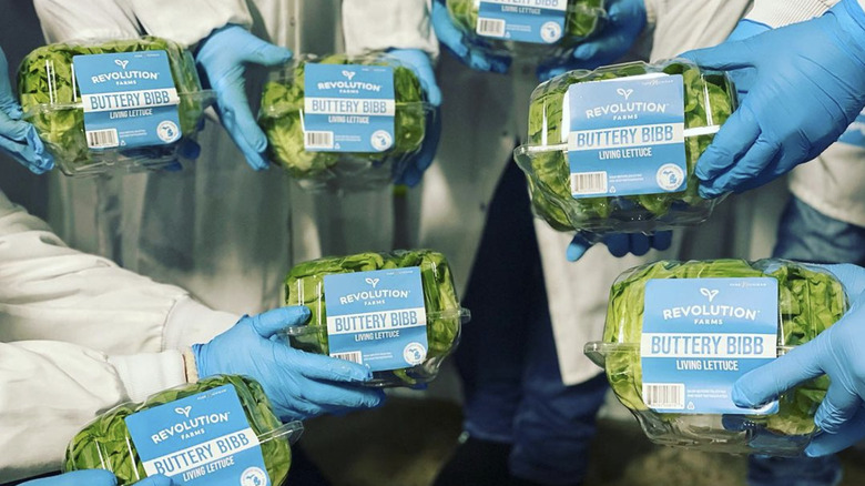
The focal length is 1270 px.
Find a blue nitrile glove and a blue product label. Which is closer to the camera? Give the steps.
Blue nitrile glove: at (287, 366), depth ≈ 99.3 cm
Blue product label: at (705, 341), depth ≈ 88.5 cm
Depths: 88.5 < 99.3
Answer: blue product label
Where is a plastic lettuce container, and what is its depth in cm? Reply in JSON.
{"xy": [792, 331], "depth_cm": 89.4}
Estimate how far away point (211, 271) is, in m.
1.311
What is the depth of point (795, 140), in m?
0.995
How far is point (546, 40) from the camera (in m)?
1.122
